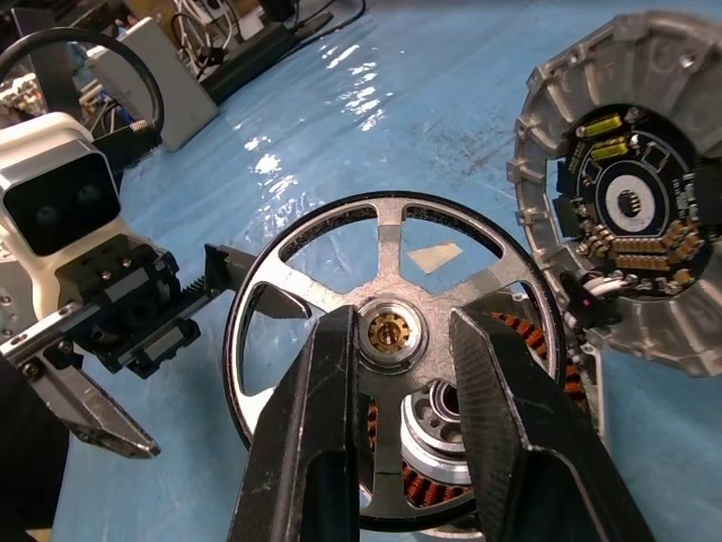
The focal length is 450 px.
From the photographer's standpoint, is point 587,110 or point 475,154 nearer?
point 587,110

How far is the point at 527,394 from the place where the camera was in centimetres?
6.7

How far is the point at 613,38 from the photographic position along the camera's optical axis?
0.343ft

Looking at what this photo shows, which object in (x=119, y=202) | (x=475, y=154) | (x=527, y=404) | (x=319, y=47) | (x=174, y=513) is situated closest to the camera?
(x=527, y=404)

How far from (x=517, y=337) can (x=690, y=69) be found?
0.219ft

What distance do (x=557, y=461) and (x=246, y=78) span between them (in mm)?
919

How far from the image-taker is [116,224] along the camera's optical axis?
20.2 cm

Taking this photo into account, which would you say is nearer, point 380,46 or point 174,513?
point 174,513

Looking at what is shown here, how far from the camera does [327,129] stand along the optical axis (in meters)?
0.476

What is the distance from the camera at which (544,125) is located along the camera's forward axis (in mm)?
137

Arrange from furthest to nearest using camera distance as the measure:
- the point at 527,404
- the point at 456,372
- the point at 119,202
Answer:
the point at 119,202, the point at 456,372, the point at 527,404

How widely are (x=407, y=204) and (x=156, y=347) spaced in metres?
0.149

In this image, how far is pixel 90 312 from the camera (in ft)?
0.619

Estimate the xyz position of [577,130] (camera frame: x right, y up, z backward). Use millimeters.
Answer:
(63, 41, -126)

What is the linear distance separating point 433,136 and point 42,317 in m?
0.287

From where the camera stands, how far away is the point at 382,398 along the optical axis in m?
0.098

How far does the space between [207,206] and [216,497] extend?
348 mm

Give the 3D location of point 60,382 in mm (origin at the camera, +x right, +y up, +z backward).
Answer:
(-111, -41, -165)

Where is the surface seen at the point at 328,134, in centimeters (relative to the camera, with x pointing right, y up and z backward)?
(-2.9, 14.4, -46.5)

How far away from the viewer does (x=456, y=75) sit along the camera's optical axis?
1.356 feet

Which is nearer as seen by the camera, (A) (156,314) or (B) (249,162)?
(A) (156,314)

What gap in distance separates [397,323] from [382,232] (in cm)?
2.3

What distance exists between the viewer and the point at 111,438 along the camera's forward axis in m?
0.144
